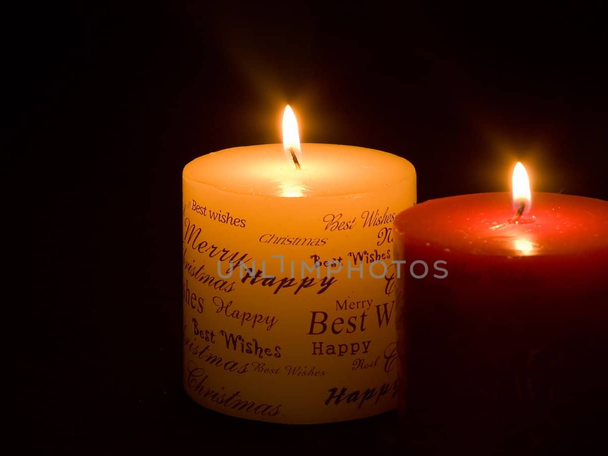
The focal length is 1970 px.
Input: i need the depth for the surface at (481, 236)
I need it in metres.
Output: Approximately 0.550 m.
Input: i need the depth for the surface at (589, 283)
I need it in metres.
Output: Approximately 0.539 m.
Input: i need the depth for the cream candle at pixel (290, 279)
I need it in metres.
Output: Approximately 0.601 m.
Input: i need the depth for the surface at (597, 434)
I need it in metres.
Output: Approximately 0.547 m.
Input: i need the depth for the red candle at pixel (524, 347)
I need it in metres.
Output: Approximately 0.541 m.
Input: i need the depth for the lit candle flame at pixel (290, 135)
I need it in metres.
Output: Approximately 0.636 m.
